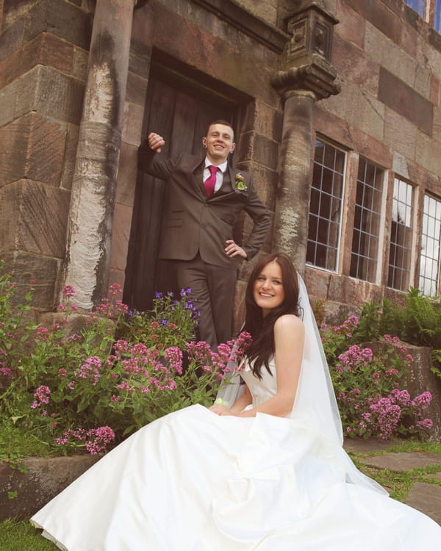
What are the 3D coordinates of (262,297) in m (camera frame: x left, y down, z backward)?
(-0.22, 0.12, -3.21)

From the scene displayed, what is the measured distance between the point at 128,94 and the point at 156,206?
1131 mm

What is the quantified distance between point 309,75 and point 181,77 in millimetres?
1396

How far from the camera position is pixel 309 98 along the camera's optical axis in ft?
21.7

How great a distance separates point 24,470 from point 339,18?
679 cm

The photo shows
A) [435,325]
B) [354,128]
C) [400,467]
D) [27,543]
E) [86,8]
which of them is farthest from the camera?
[354,128]

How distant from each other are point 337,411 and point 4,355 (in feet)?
6.40

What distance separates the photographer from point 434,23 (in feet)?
31.5

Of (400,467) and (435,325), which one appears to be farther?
(435,325)

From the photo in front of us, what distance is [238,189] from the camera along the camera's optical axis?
17.7 feet

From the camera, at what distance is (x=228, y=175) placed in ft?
17.8

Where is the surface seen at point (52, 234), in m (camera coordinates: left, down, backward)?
(1.32, -0.32, -4.76)

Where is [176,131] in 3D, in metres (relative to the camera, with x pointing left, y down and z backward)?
(0.44, -1.46, -6.16)

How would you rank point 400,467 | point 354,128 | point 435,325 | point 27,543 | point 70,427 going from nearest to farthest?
point 27,543 → point 70,427 → point 400,467 → point 435,325 → point 354,128

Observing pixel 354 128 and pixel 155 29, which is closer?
pixel 155 29

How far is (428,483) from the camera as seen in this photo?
3881 mm

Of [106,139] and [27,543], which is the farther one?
[106,139]

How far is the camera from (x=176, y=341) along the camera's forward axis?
13.9 feet

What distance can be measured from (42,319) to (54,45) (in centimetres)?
220

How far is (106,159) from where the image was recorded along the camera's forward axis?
471cm

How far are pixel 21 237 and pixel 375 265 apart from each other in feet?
17.3

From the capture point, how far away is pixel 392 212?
8.74 m

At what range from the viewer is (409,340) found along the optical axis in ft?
21.4
